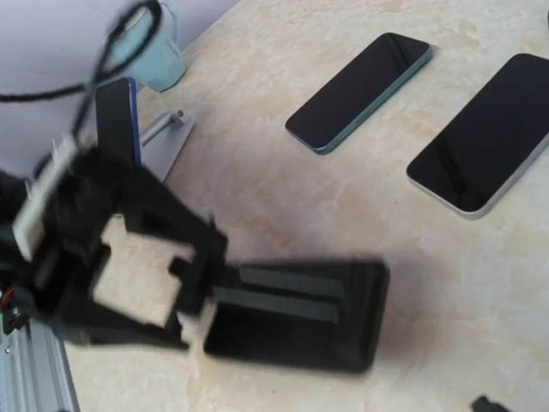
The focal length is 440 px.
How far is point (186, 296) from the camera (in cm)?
24.4
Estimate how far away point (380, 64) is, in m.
0.394
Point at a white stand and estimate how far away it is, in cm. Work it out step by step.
Position in the image: (163, 139)
Edge pixels: (144, 131), (180, 150)
Apparent size = sqrt((180 - 144)^2 + (150 - 131)^2) = 41 px
Actual size ≈ 4.8 cm
Depth = focal length * actual size / apparent size = 440 * 4.8 / 41 = 51.5 cm
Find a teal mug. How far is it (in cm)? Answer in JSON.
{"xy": [159, 68], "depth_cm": 59.6}
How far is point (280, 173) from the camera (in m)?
0.392
